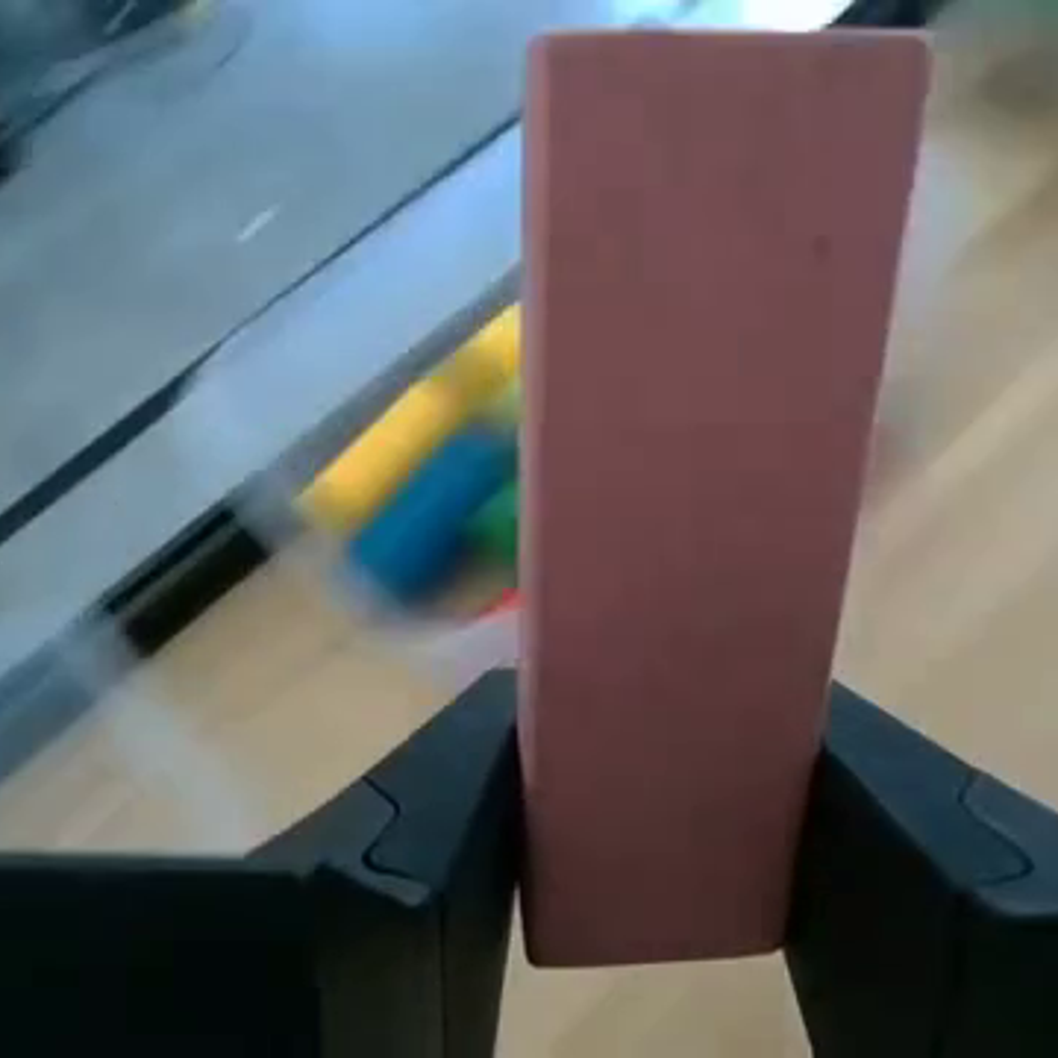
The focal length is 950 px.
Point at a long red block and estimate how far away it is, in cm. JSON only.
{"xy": [721, 142], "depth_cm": 6.2}
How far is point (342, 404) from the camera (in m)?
0.331
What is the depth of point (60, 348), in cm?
194.5
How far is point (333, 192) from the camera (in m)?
1.993
